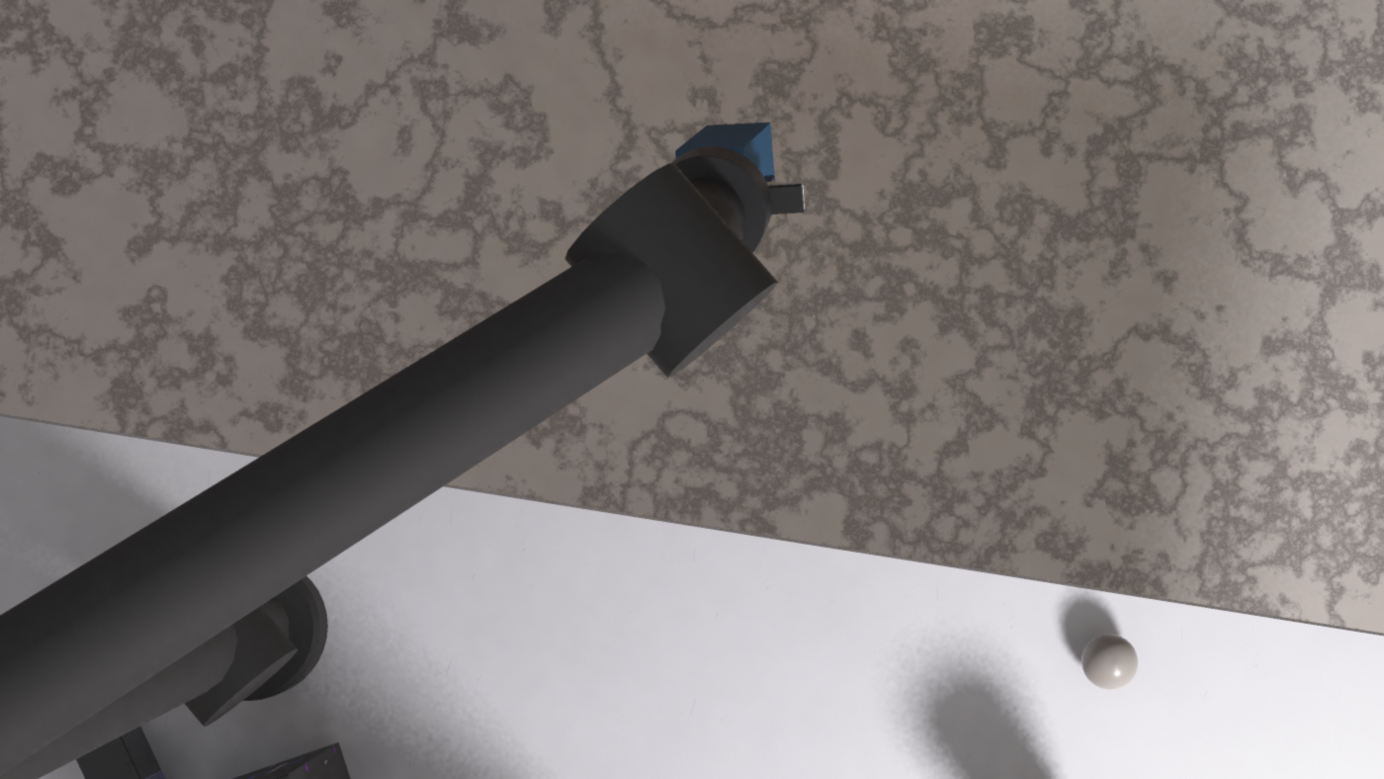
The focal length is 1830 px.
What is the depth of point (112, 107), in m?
2.123
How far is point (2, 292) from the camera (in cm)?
210.8
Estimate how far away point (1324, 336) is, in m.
2.103
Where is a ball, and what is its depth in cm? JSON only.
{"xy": [1109, 661], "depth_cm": 129.3}
